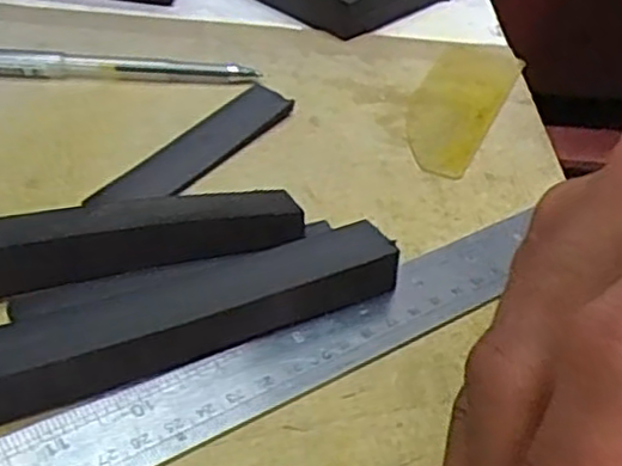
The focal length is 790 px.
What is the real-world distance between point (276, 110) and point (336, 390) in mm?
159

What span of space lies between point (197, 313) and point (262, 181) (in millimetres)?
103

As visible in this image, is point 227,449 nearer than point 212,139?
Yes

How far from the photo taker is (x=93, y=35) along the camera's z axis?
432mm

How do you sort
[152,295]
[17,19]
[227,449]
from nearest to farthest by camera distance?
[227,449] → [152,295] → [17,19]

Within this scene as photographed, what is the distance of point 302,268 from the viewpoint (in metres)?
0.26

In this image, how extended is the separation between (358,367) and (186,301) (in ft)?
0.19

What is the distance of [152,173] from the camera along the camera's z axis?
1.047 ft

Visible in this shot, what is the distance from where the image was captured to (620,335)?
115mm

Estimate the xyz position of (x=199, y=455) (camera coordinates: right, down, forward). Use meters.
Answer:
(-0.031, 0.062, 0.220)

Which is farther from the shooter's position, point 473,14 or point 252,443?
point 473,14

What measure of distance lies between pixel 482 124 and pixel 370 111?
54mm

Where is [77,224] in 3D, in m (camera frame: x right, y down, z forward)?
(-0.078, -0.003, 0.264)

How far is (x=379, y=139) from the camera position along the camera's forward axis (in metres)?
0.36

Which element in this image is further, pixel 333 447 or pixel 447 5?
pixel 447 5

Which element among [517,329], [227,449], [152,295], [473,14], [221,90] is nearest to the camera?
[517,329]

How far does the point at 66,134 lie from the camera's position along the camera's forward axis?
1.131ft

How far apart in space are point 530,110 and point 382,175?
101 millimetres

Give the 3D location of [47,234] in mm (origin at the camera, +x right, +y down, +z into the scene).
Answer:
(-85, 1, 255)

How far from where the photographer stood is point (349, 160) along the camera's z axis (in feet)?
1.13

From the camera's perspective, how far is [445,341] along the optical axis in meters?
0.26

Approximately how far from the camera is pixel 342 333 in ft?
0.85

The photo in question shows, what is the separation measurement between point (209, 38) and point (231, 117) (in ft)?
0.32
